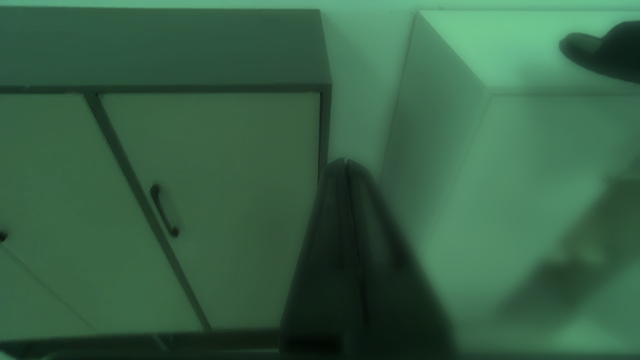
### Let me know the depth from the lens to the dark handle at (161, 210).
about 414 mm

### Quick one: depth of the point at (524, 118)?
about 334 mm

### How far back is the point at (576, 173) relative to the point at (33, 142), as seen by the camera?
about 53 mm

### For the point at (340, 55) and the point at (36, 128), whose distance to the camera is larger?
the point at (340, 55)

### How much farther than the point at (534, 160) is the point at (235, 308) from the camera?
about 243 mm

